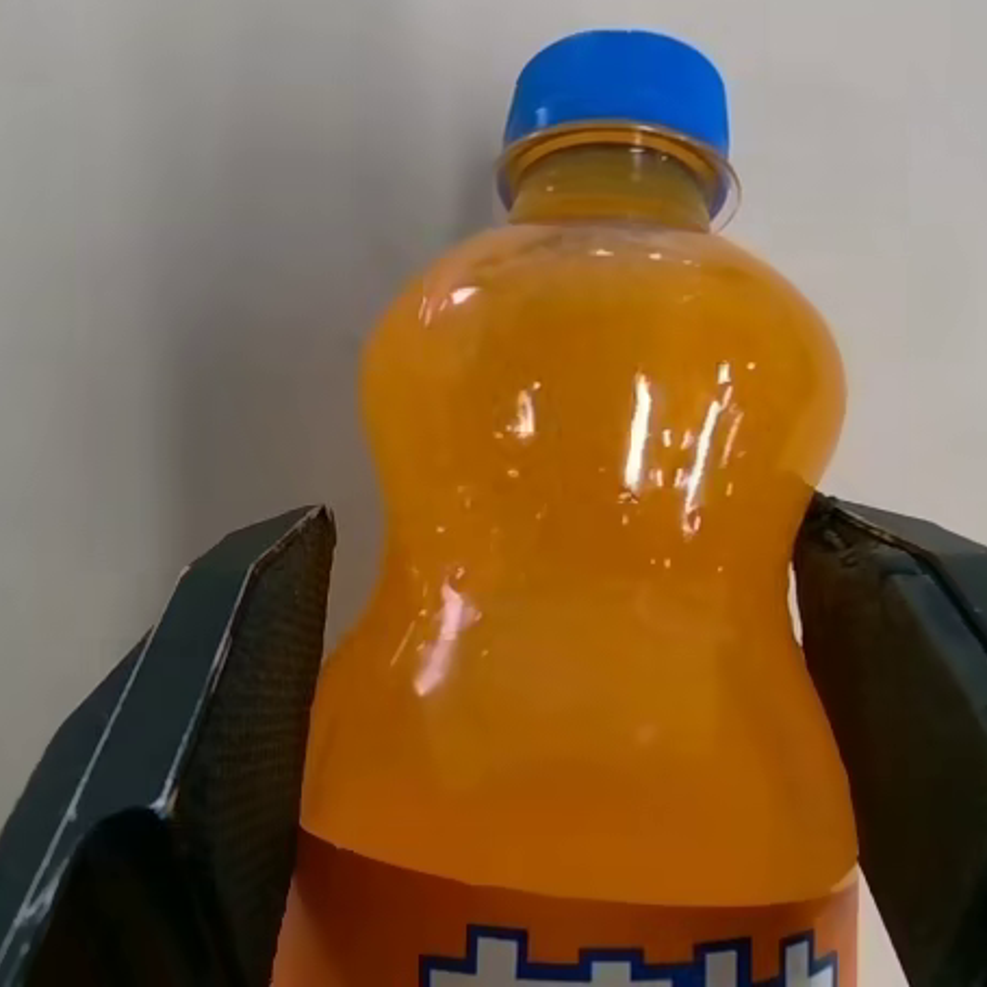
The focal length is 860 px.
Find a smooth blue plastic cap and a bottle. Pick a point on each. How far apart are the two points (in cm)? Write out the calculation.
Smooth blue plastic cap: at (601, 74), depth: about 9.4 cm
Bottle: at (595, 586), depth: about 8.1 cm
Gap across the image: about 5.5 cm
Depth gap = 9.4 - 8.1 = 1.3 cm
Straight-line distance = sqrt(gap across the image^2 + depth gap^2) = sqrt(5.5^2 + 1.3^2) = 5.7 cm
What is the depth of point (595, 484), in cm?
8.0
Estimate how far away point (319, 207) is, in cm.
13.5
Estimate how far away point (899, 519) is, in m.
0.085
